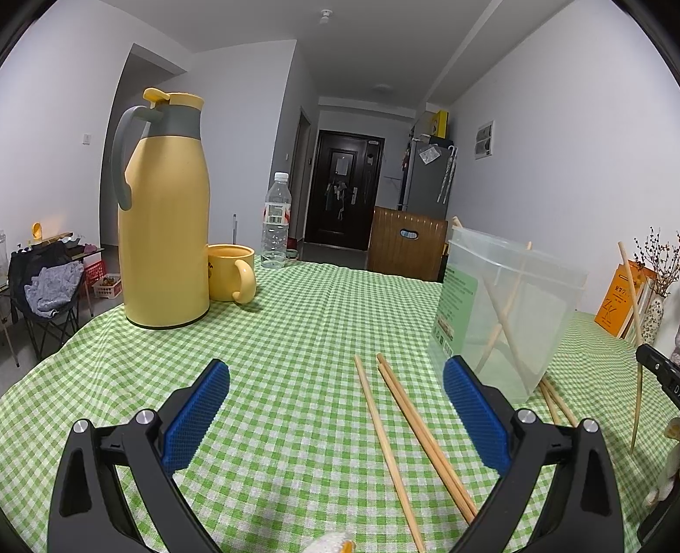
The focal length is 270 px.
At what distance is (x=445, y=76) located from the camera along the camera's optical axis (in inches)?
87.60

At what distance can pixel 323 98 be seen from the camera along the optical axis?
388.4 centimetres

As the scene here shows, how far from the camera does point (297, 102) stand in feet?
9.089

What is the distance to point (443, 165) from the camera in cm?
281.5

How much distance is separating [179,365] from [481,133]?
2.781 metres

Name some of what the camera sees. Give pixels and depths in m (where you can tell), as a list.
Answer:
- yellow thermos jug (163, 218): 0.262 m
- water bottle (276, 223)
- yellow mug (230, 271): 0.397 m
- green checked tablecloth (293, 339): 0.339 m
- wooden chair (406, 248): 1.326 m

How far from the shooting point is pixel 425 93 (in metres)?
3.030

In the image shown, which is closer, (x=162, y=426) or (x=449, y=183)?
(x=162, y=426)

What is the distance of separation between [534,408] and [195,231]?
1.599ft

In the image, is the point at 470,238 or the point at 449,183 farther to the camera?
the point at 449,183

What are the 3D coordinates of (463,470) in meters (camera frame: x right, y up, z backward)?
(0.105, -0.162, -0.163)

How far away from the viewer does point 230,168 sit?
2.490m

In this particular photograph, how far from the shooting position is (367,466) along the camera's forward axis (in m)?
0.169

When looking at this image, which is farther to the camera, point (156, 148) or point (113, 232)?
point (113, 232)

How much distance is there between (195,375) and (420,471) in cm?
23.1

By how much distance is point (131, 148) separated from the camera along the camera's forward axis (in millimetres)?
2398

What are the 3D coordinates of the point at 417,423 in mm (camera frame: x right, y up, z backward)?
(73, -136, -215)

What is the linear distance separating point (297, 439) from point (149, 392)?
150 mm
